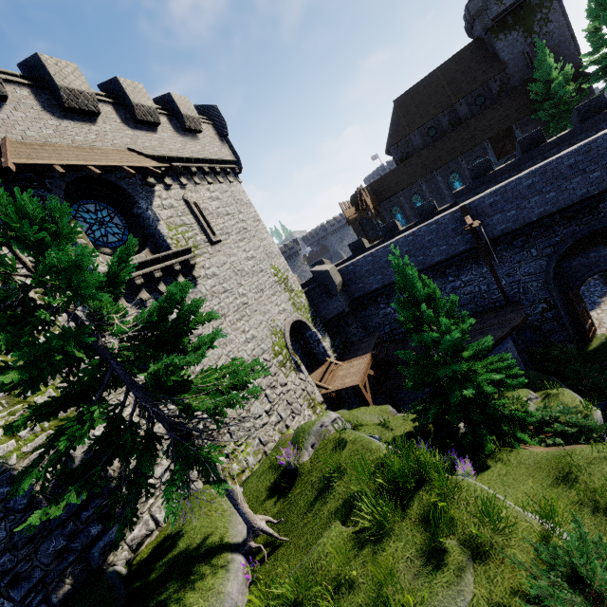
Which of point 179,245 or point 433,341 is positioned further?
point 179,245

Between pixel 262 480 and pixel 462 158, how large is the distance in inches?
1668

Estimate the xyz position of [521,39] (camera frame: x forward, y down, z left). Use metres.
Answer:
(34.31, -29.86, -24.61)

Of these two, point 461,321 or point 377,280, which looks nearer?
point 461,321

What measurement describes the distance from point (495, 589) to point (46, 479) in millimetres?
7302

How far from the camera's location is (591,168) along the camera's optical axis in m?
15.4

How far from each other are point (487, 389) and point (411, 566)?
22.0 ft

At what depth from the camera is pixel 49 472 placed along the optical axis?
17.0ft

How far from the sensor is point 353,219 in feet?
127

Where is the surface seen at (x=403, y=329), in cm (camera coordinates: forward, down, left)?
(2288, 197, -754)

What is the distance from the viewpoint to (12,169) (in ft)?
26.2

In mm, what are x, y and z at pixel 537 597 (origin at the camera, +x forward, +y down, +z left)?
(3777, 3665, -2910)

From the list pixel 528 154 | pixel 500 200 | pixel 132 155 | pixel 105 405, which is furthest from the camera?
pixel 528 154

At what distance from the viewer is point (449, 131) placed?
39.7 m

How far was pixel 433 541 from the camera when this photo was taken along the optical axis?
520 centimetres

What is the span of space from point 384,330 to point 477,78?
3573 centimetres

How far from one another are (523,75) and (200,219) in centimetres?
4310

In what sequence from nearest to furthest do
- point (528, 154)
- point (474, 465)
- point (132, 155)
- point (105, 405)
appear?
point (105, 405)
point (474, 465)
point (132, 155)
point (528, 154)

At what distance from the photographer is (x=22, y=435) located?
725 centimetres

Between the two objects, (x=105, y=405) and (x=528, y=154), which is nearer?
(x=105, y=405)

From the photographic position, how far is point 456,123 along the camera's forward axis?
39250 millimetres

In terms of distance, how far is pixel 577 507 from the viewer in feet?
23.3

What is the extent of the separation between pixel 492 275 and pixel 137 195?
66.2ft
